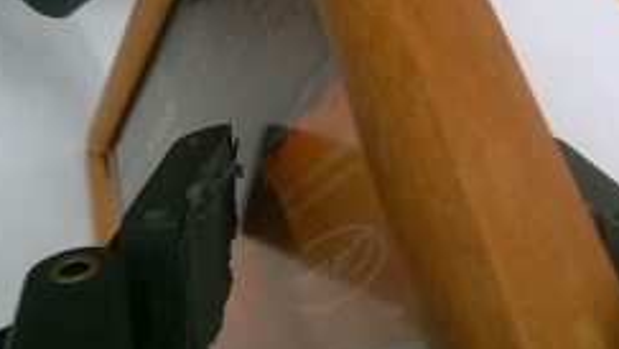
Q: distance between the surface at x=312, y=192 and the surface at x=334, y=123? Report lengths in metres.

0.012 meters

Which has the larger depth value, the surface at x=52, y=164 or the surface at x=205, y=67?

the surface at x=52, y=164

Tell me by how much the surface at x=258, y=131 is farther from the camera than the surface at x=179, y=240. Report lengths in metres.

0.026 meters

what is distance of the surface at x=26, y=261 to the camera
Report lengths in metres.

0.202 meters

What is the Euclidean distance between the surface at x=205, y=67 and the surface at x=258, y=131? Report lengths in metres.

0.047 meters

